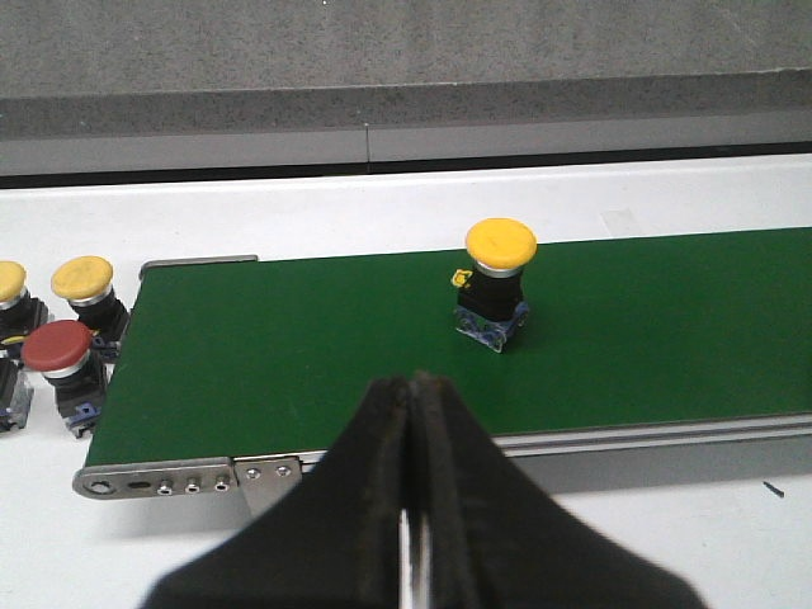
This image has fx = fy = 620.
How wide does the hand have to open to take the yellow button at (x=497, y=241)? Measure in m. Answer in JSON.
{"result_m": 0.037}
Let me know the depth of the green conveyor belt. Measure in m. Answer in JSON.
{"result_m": 0.368}
